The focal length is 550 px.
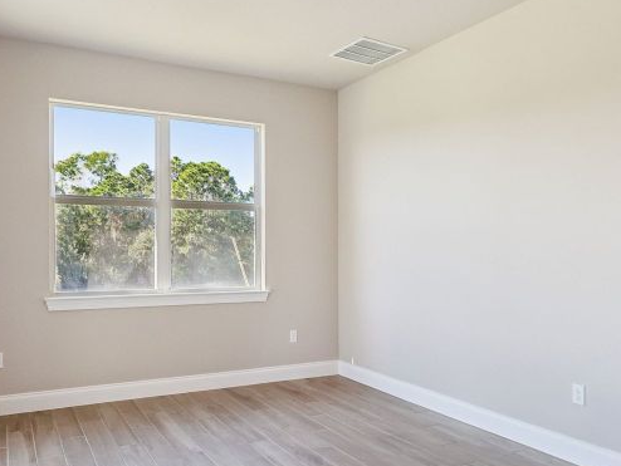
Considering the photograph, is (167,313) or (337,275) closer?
(167,313)

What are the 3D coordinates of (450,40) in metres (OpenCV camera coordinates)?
(0.99, -1.36, 4.04)

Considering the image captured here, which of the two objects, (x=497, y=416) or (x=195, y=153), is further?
(x=195, y=153)

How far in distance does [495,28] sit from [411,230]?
151cm

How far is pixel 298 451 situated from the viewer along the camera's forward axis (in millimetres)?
3201

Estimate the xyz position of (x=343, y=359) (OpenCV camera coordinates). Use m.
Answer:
(0.31, 1.19, 5.13)

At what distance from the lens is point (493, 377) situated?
3620 millimetres

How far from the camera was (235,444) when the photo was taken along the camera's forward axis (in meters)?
3.30

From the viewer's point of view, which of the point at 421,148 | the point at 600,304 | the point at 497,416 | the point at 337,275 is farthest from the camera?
the point at 337,275

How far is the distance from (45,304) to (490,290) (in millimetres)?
3125

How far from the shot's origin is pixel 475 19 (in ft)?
12.3

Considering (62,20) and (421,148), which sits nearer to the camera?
(62,20)

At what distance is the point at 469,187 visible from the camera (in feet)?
12.7

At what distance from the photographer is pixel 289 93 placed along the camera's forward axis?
5.06 metres

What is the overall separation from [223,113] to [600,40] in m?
2.82

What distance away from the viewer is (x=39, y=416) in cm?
375

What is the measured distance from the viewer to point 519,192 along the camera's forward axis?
350 cm

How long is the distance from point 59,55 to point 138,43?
61cm

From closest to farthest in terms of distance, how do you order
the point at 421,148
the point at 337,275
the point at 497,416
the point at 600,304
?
the point at 600,304 → the point at 497,416 → the point at 421,148 → the point at 337,275

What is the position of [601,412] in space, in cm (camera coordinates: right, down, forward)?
(156, 97, 299)

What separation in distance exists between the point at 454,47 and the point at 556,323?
2030 mm

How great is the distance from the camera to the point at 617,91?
298 centimetres

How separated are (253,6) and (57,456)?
291 cm
